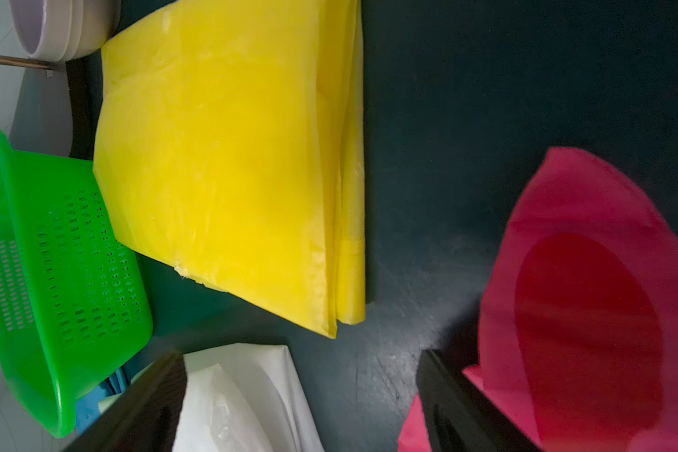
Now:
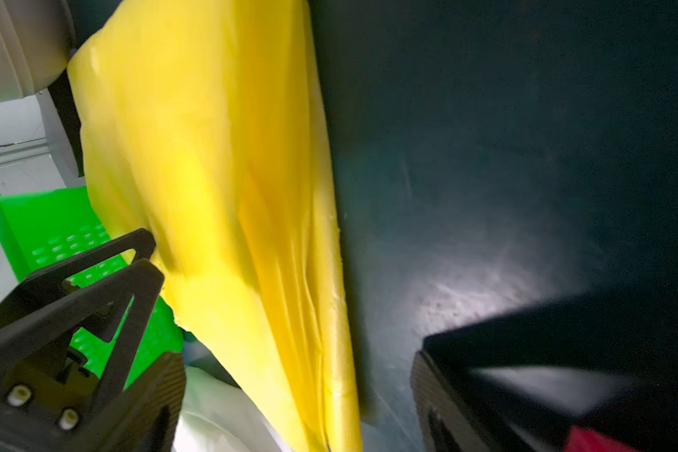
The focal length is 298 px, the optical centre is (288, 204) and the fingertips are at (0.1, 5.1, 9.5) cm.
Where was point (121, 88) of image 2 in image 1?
[192, 38]
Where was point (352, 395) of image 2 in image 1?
[362, 256]
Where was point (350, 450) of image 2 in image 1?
[357, 311]
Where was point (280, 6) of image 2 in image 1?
out of view
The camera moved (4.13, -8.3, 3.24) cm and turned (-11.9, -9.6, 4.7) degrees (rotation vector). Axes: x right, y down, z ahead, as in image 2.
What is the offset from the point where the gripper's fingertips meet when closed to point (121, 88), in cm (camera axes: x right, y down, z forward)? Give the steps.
Match in image 1: (192, 38)
Lens distortion: small, but non-square pixels can throw off triangulation
Depth by eye ~ 15.3 cm
Right of the camera ~ -8.6 cm
Down from the camera ~ -5.6 cm
Offset = (right, down, depth) - fingertips = (-8.6, -5.6, 15.3) - (0.1, 5.1, 9.5) = (-8.7, -10.7, 5.8) cm
Would the fingertips close on that exact spot? no
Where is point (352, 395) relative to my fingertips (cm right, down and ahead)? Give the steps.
Match in image 1: (362, 256)
Lens distortion: small
With the camera's turn undone = (362, 256) rotated by (11.9, 9.6, -4.7) degrees = (418, 186)
Shift in y = 186 - 395 = -209 px
Pixels from centre = 186 - 204 = -18 px
Depth = (focal length * move down - pixels from centre * move ahead) / shift = (298 * (-8.3) - (-18) * 3.24) / (-209) = (-2473.4 - (-58.32)) / (-209) = -2415.08 / (-209) = 11.6 cm
Right of the camera ~ 2.5 cm
Down from the camera ~ 7.0 cm
Offset = (right, down, depth) - fingertips = (2.5, 7.0, 11.6) - (0.1, 5.1, 9.5) = (2.4, 1.9, 2.1) cm
Would the fingertips close on that exact spot? no
